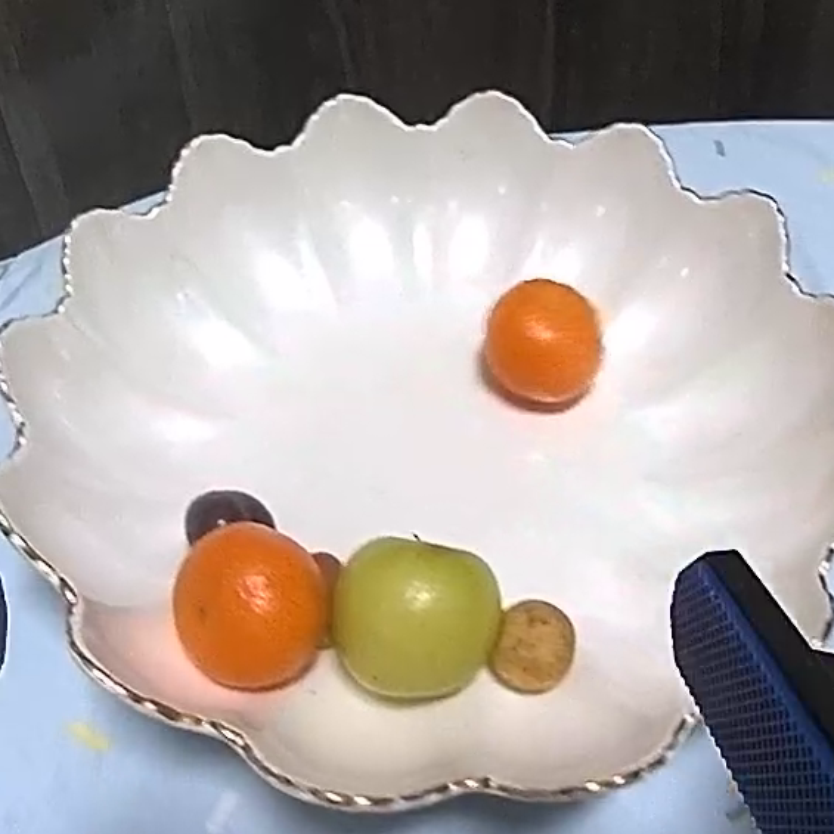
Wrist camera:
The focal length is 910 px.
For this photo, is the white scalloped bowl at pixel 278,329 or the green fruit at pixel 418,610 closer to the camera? The green fruit
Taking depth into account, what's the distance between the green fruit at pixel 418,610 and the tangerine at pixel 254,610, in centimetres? 4.3 centimetres
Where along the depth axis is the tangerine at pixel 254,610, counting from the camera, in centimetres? 23.1 centimetres
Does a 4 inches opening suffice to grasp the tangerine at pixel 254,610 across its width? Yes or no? Yes
